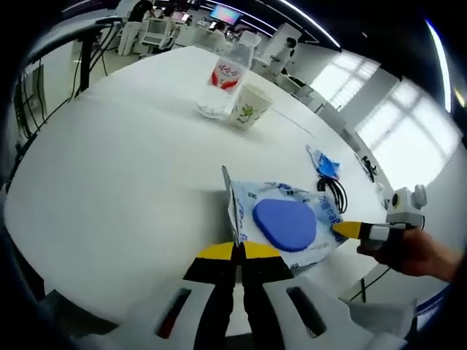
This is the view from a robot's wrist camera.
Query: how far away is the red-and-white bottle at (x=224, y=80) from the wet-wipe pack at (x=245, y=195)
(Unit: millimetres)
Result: 188 mm.
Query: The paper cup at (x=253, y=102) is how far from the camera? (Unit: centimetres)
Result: 26.2 cm.
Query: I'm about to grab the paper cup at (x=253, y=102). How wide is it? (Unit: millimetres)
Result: 57 mm.
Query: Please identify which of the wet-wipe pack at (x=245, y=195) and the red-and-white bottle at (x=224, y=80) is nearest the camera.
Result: The wet-wipe pack.
